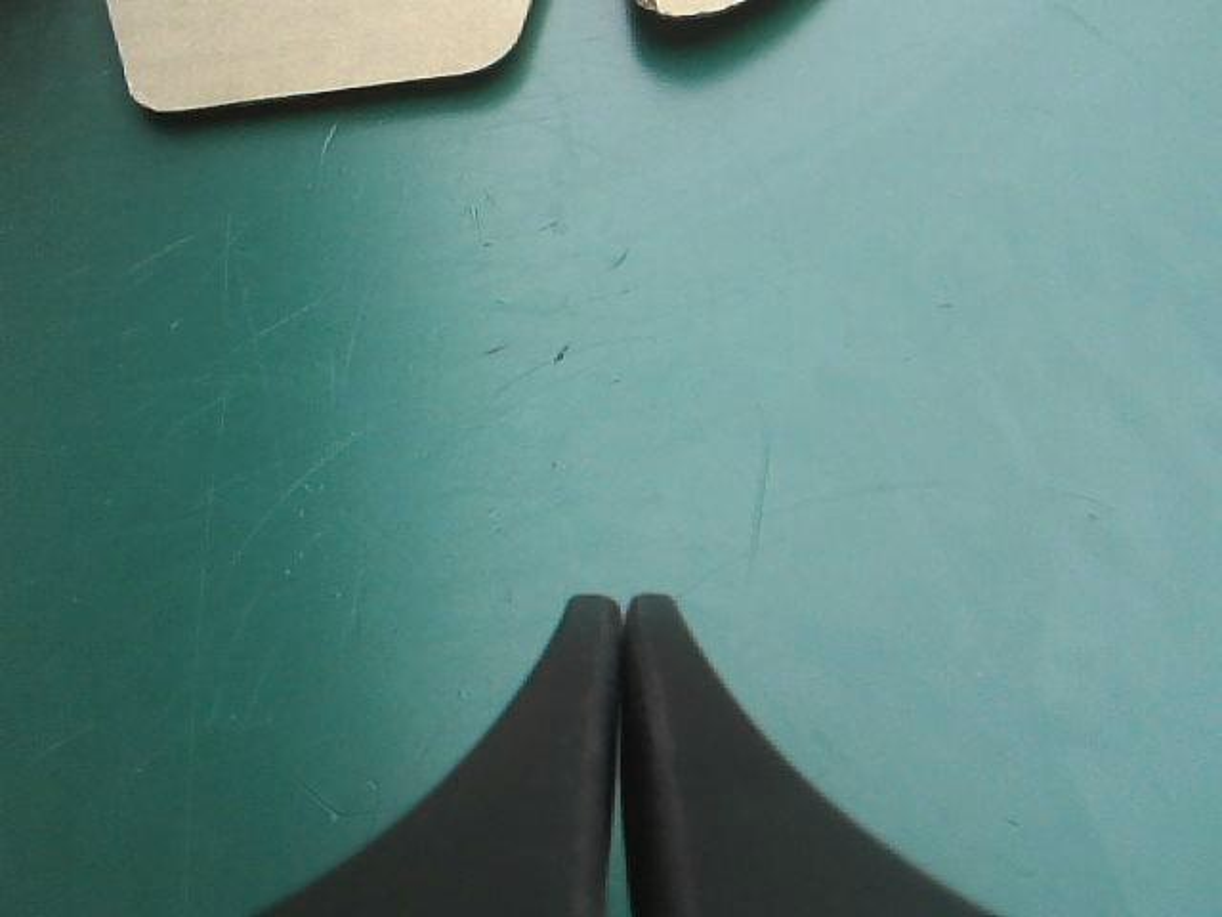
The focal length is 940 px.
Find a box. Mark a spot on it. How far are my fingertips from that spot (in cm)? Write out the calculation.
Where the fingertips would meet: at (619, 662), depth ≈ 12.2 cm
Box: at (325, 48), depth ≈ 29.5 cm
Ahead = object depth - fingertip depth = 29.5 - 12.2 = 17.3 cm
Right of the fingertips ≈ -8.9 cm
Down from the fingertips ≈ -14.6 cm
Distance = sqrt(ahead^2 + right^2 + down^2) = sqrt(17.3^2 + (-8.9)^2 + (-14.6)^2) = 24.3 cm
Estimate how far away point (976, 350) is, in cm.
24.2
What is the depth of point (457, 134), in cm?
28.1
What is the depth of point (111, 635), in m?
0.230
